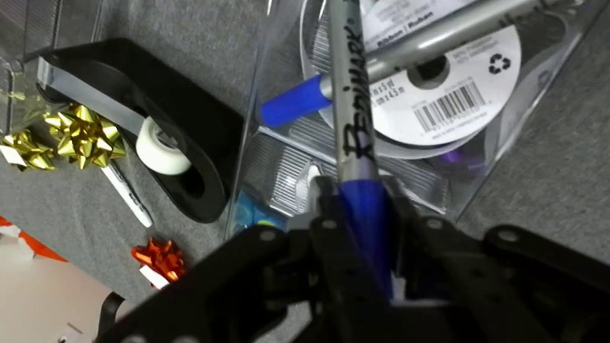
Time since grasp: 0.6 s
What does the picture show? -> A black gripper holds a marker with a blue end over a clear bin containing another marker and a ribbon spool, with a tape dispenser and shiny bows nearby on a grey surface.
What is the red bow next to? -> The red bow is next to the black tape dispenser, on the grey surface.
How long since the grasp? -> 0.6 s
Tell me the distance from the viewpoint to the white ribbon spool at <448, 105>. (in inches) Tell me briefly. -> It's roughly 8.6 in from the lens.
